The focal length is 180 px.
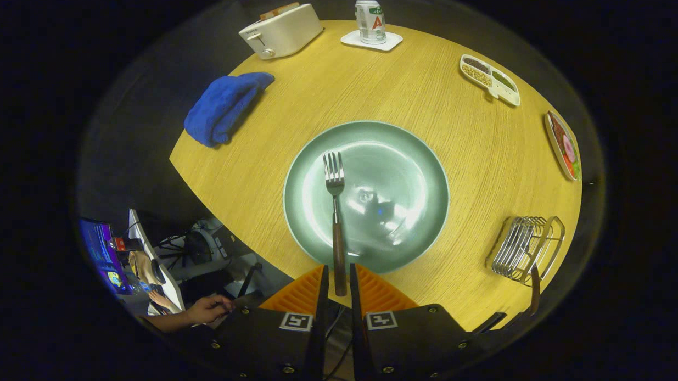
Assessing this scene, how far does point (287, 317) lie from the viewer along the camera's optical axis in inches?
2.45

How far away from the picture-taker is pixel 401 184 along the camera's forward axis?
22.1cm

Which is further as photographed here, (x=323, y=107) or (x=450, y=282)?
(x=323, y=107)

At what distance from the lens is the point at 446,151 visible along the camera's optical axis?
0.739ft

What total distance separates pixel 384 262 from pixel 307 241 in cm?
10.0

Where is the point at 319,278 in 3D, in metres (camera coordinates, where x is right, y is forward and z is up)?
(-0.014, 0.116, -0.073)

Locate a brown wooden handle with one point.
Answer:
(534,290)

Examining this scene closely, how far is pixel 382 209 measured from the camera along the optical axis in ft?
0.727

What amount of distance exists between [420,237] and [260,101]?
1.328 feet

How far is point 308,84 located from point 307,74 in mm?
42

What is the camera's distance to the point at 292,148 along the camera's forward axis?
0.888ft

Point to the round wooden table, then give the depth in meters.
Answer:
[326, 96], 0.276 meters

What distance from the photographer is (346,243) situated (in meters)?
0.220

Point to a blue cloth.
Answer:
[224,107]

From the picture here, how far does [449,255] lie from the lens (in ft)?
0.659

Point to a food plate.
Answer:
[563,145]

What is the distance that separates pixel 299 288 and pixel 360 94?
314mm

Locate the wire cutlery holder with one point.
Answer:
(526, 246)

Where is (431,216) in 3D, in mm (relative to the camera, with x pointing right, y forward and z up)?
(115, 201, -36)

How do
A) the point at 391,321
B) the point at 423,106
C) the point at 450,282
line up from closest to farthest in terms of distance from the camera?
1. the point at 391,321
2. the point at 450,282
3. the point at 423,106

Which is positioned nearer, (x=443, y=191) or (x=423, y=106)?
(x=443, y=191)

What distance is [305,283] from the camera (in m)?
0.107

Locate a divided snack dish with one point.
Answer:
(489, 79)
